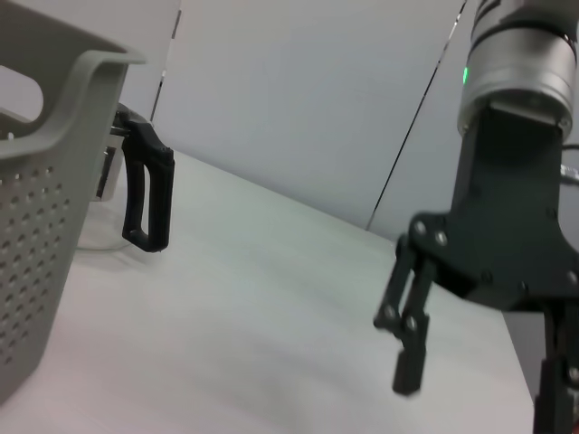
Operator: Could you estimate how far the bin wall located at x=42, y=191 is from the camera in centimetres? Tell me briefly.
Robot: 23.9 cm.
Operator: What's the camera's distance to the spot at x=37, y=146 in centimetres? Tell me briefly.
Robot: I'd estimate 20.9 cm.
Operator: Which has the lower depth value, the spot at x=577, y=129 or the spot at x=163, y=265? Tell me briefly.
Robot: The spot at x=163, y=265, I think.
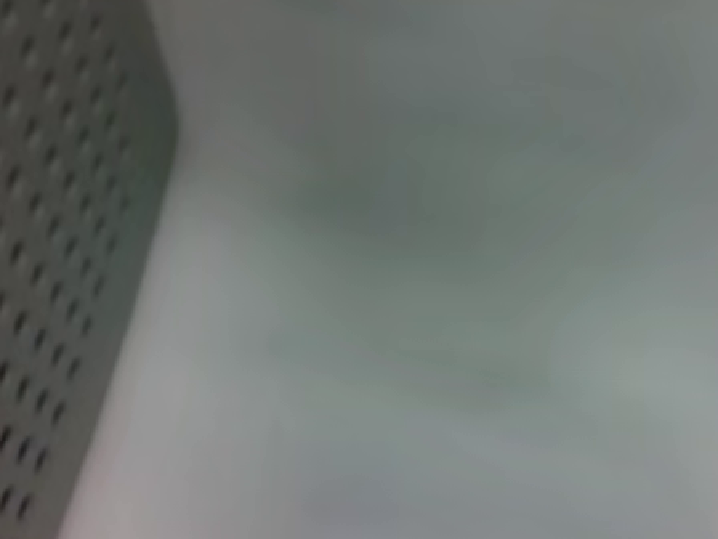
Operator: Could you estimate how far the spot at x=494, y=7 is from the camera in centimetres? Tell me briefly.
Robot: 29.1 cm.
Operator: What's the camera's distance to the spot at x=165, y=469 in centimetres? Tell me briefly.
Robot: I'd estimate 24.2 cm.
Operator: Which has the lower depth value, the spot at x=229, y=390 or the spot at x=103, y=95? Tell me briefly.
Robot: The spot at x=103, y=95, I think.
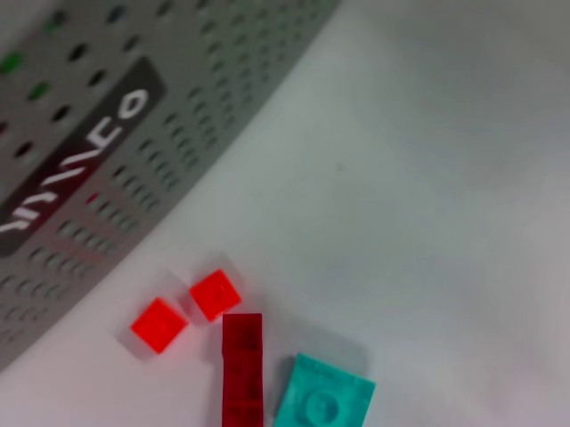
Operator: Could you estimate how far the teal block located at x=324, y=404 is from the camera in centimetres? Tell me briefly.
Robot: 20.6 cm.
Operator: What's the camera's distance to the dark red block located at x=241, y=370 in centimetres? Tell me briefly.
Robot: I'd estimate 20.8 cm.
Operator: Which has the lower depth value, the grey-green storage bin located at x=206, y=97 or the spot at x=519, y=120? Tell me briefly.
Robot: The grey-green storage bin located at x=206, y=97, I think.
